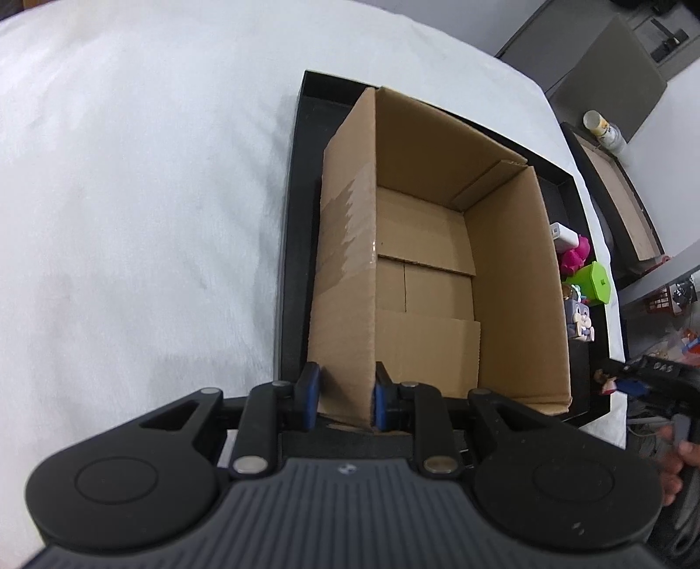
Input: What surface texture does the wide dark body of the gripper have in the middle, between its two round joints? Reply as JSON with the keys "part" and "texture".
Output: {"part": "gripper body", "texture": "ridged with parallel lines"}
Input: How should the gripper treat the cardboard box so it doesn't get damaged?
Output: Grip the wall gently, without crushing it.
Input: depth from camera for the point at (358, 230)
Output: 6.0 inches
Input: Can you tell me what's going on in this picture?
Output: A black gripper with blue-tipped fingers is at the near wall of an open, empty cardboard box in a black tray on a white-covered table, with a few small colourful items beside the box and another gripper at the right.
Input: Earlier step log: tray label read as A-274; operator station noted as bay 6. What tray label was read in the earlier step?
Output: A-274
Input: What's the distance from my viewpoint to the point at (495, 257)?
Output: 9.6 inches
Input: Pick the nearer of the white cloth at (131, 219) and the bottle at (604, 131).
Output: The white cloth
